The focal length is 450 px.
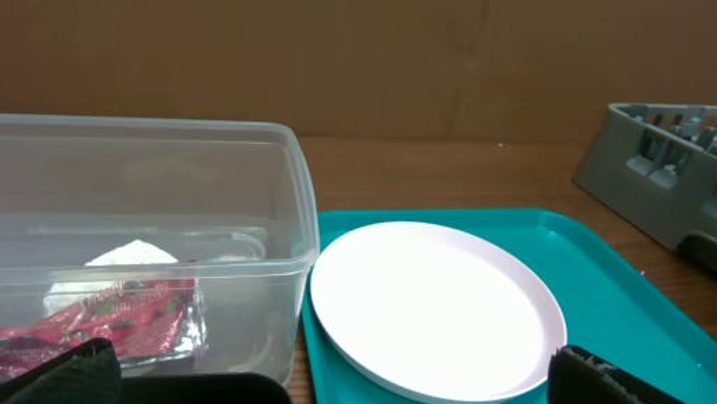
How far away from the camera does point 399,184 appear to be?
1.749 feet

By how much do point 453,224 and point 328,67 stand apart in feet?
0.872

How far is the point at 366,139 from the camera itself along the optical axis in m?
0.641

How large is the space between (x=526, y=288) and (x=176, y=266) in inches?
10.80

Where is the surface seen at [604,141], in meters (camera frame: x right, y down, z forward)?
(0.300, -0.074, 0.563)

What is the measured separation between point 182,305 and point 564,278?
330 millimetres

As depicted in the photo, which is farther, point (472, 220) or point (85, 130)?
point (472, 220)

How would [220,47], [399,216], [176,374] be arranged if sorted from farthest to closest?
1. [220,47]
2. [399,216]
3. [176,374]

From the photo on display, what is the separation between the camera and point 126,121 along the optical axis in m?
0.339

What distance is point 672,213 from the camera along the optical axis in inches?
19.06

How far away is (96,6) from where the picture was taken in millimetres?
489

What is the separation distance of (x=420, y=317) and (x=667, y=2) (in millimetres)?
590

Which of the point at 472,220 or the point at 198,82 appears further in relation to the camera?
the point at 198,82

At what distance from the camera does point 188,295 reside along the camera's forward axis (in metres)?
0.222

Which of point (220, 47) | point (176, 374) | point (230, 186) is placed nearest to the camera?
point (176, 374)

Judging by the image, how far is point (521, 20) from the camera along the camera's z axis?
1.958 feet

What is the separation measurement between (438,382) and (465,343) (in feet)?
0.143

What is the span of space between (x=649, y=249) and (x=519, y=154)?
22.8 cm

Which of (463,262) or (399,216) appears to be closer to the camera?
(463,262)

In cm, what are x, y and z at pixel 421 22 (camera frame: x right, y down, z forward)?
(7.9, -22.6, 57.2)

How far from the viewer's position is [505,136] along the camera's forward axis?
68.6 centimetres

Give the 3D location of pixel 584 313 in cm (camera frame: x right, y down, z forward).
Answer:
(18.5, 9.1, 37.4)

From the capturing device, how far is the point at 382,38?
572 mm
